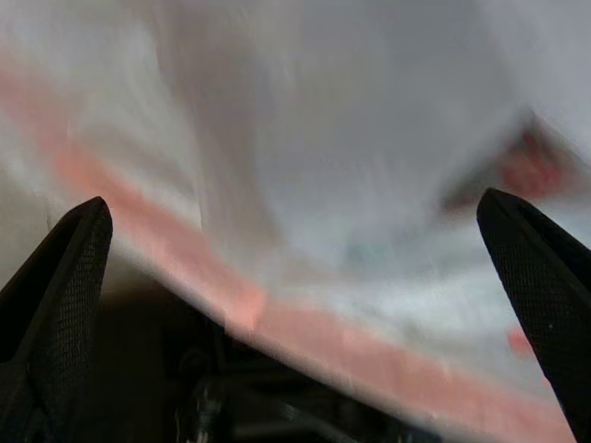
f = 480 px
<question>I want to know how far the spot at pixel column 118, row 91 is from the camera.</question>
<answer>37.6 centimeters</answer>
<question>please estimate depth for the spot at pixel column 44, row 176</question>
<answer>42.1 centimeters</answer>
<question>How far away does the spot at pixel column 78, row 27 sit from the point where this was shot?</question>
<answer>33.6 centimeters</answer>
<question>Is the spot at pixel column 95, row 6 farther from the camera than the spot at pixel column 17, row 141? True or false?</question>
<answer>False</answer>
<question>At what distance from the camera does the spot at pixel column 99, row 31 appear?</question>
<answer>34.1 centimeters</answer>
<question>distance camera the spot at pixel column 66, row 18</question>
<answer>32.9 centimeters</answer>
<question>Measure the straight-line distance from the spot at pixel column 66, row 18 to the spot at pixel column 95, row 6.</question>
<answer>2.3 centimeters</answer>
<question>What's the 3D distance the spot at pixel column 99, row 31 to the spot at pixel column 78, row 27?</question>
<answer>1.4 centimeters</answer>
